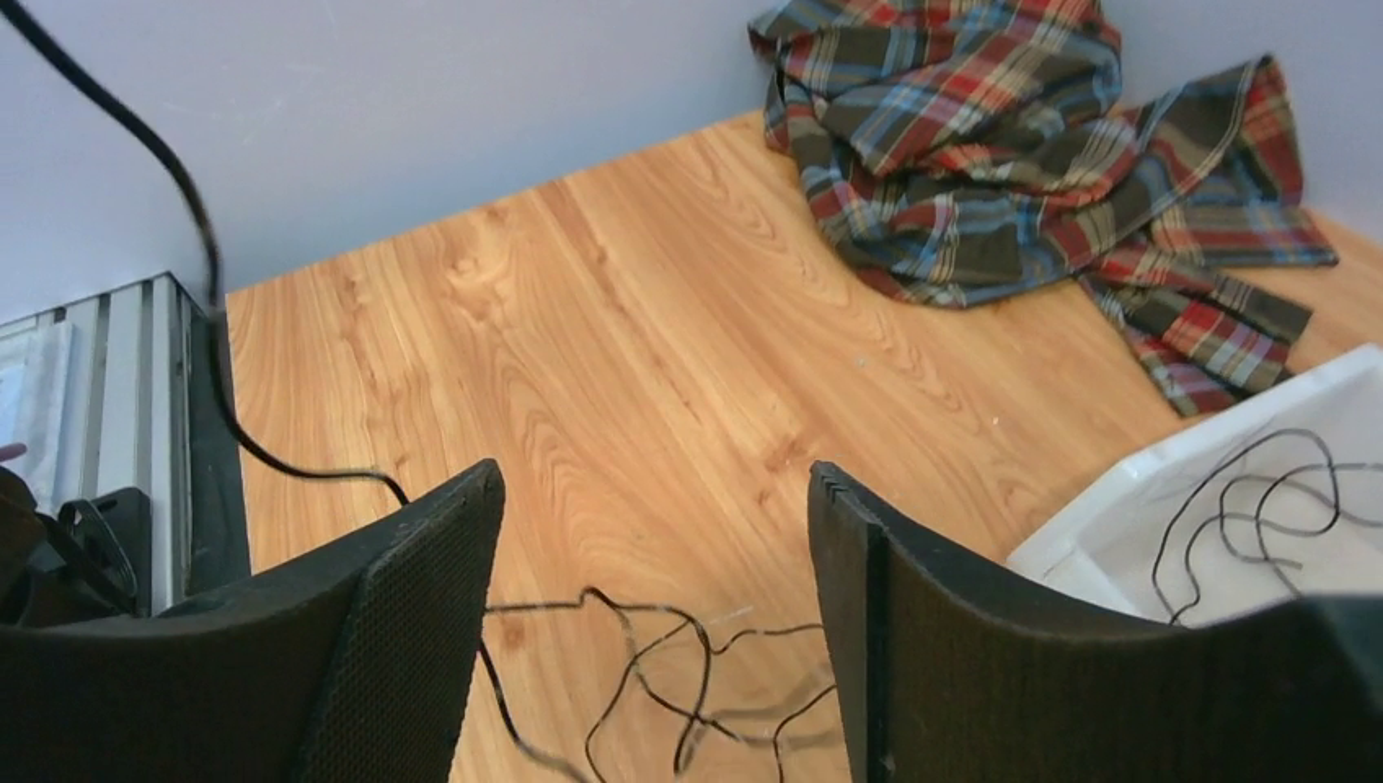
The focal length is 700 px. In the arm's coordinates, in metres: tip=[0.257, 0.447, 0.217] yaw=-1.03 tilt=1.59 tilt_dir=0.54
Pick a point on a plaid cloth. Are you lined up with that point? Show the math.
Plaid cloth: at (995, 186)
Going straight down, the gripper lands at: (698, 744)
Gap right in the image ≈ 0.208 m
Gap up in the image ≈ 0.336 m
Image right, in the arm's axes = (cos(yaw), sin(yaw)) = (cos(-1.03), sin(-1.03)) = (0.515, -0.857)
Image up, in the arm's axes = (-sin(yaw), cos(yaw)) = (0.857, 0.515)
Move = gap right × image right + gap up × image up = 0.208 × (0.515, -0.857) + 0.336 × (0.857, 0.515) = (0.395, -0.005) m
Goal = tip + move = (0.257, 0.447) + (0.395, -0.005) = (0.652, 0.442) m
Length of the move = √(0.395² + (-0.005)²) = 0.395 m
Lined up (within 0.02 m)? 0.395 ≥ 0.02, so no
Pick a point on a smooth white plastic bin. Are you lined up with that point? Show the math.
Smooth white plastic bin: at (1135, 488)
Going straight down, the gripper lands at: (698, 744)
Gap right in the image ≈ 0.180 m
Gap up in the image ≈ 0.071 m
Image right, in the arm's axes = (cos(yaw), sin(yaw)) = (cos(-1.03), sin(-1.03)) = (0.515, -0.857)
Image up, in the arm's axes = (-sin(yaw), cos(yaw)) = (0.857, 0.515)
Move = gap right × image right + gap up × image up = 0.180 × (0.515, -0.857) + 0.071 × (0.857, 0.515) = (0.154, -0.118) m
Goal = tip + move = (0.257, 0.447) + (0.154, -0.118) = (0.411, 0.329) m
Length of the move = √(0.154² + (-0.118)²) = 0.194 m
Lined up (within 0.02 m)? 0.194 ≥ 0.02, so no
